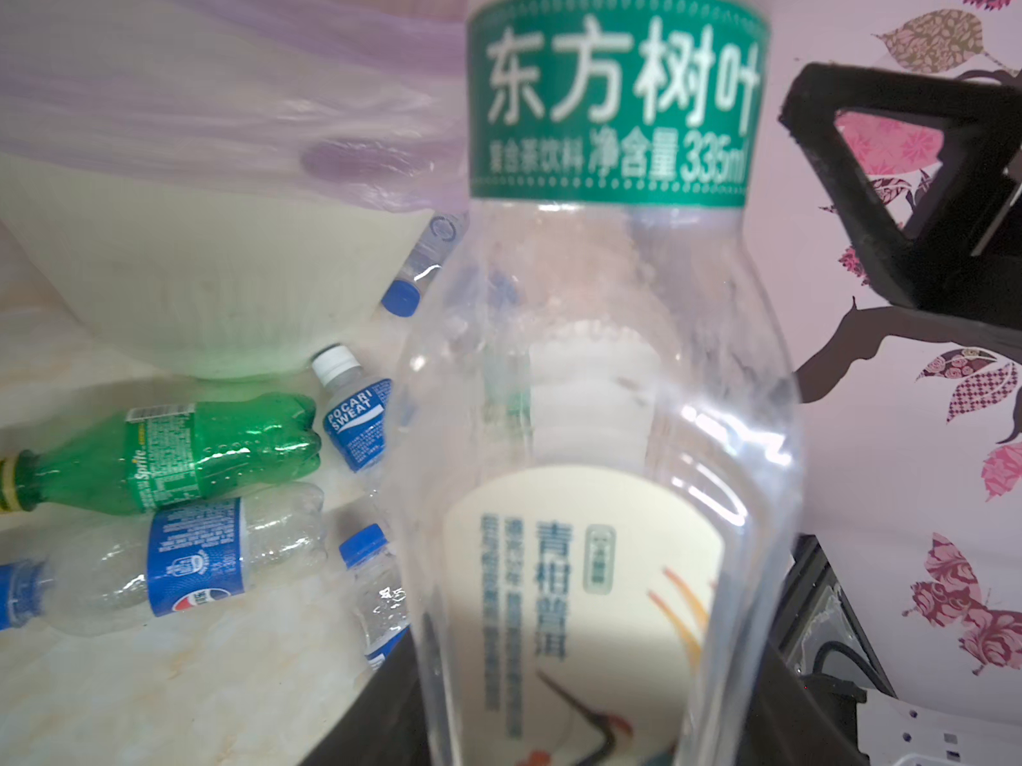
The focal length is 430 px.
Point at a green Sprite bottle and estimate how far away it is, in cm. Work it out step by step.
Position in the image: (160, 455)
Opposite edges: (128, 411), (150, 510)
Size in the image = sqrt((150 - 128)^2 + (510 - 411)^2) = 101 px
Real size: about 5.7 cm
Distance = focal length * real size / size in the image = 430 * 5.7 / 101 = 24.3 cm
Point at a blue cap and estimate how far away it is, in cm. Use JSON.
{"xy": [366, 541], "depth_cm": 32.0}
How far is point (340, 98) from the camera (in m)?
0.139
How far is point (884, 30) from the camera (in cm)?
51.7
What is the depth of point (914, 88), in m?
0.130
